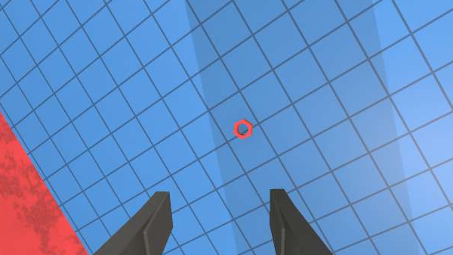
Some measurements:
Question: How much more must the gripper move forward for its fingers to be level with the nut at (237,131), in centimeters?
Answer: 1.8 cm.

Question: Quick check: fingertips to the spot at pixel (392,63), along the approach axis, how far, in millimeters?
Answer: 11 mm.

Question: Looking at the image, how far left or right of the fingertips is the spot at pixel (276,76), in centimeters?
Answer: Right by 3.0 cm.

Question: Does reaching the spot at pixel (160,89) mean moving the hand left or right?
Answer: Left.

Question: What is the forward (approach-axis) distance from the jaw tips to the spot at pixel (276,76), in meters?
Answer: 0.021 m.

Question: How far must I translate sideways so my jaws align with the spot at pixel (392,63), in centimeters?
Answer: Right by 8.5 cm.

